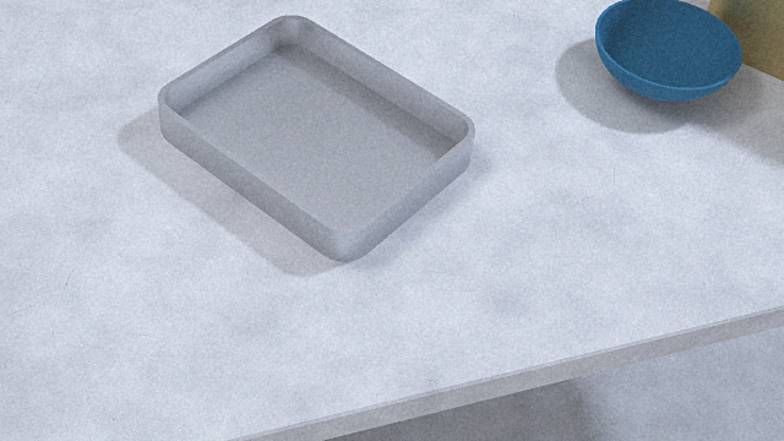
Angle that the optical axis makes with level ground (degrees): 48
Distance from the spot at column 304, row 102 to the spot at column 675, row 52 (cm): 35.7
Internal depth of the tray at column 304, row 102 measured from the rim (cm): 2.9
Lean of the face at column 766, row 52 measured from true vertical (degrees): 0
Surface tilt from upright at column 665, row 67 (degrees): 90
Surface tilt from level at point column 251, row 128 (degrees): 0
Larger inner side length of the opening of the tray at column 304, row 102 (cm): 20.9
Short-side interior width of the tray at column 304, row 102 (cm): 15.8
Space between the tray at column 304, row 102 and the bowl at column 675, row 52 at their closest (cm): 14.8
